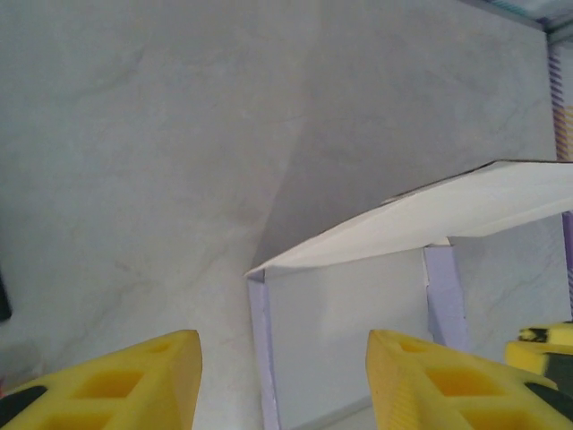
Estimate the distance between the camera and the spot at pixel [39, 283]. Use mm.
196
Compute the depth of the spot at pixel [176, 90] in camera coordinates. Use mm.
240
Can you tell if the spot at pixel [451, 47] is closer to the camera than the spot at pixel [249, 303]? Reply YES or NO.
NO
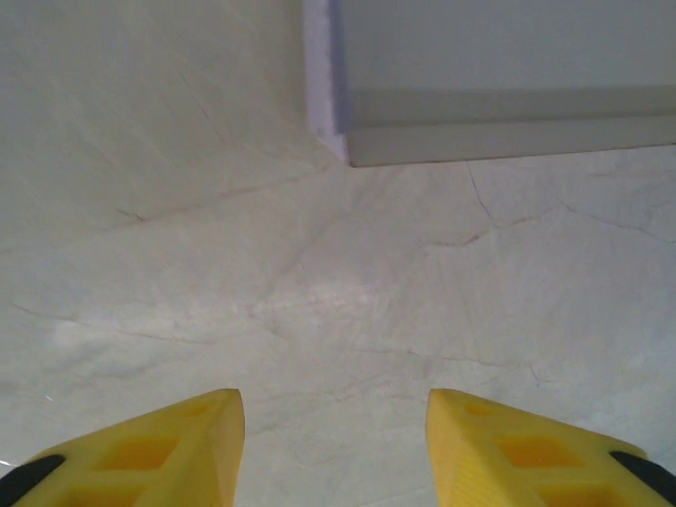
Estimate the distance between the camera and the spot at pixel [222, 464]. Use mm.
78
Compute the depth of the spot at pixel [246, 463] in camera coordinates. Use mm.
176
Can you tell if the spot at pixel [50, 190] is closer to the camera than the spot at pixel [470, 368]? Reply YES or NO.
YES
